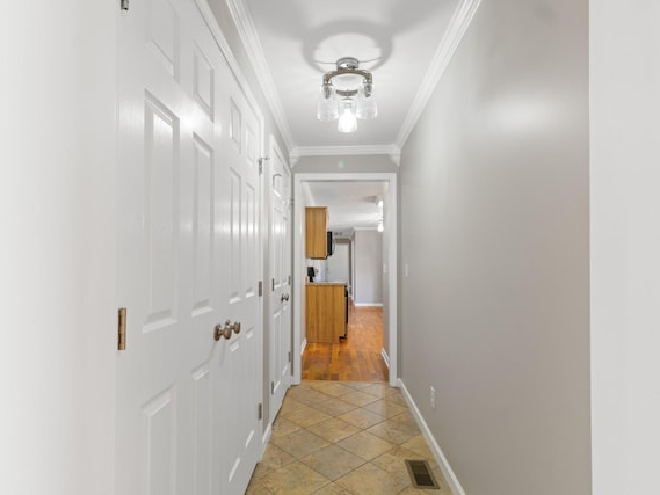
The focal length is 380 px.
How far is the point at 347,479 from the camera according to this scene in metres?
2.08

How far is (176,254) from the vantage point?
1.12 m

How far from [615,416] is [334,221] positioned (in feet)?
30.8

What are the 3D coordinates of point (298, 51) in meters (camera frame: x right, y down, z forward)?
(-0.17, -1.09, 2.12)

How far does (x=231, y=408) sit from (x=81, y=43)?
147cm

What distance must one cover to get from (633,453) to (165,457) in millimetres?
1073

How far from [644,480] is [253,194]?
1899 mm

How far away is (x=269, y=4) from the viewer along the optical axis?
1746 mm

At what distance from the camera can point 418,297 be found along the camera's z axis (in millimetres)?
2934

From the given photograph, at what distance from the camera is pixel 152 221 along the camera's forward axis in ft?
3.22

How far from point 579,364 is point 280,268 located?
238 centimetres

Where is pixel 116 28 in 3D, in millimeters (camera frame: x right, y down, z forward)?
(-440, -453, 799)

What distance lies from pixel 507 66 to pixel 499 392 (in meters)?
1.19

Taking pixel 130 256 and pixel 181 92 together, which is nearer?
pixel 130 256

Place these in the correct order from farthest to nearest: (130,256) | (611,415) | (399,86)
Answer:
(399,86) → (130,256) → (611,415)

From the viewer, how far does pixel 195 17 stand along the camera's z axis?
128cm

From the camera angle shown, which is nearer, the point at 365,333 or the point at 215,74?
the point at 215,74

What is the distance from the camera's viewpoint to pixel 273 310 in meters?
2.73

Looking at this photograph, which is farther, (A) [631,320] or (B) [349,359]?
(B) [349,359]

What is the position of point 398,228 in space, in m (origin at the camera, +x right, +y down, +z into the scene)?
(0.66, -0.18, 3.67)

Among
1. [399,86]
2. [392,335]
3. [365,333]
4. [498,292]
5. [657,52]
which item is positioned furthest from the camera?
[365,333]

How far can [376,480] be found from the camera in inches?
81.5

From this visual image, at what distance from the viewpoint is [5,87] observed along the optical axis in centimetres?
55
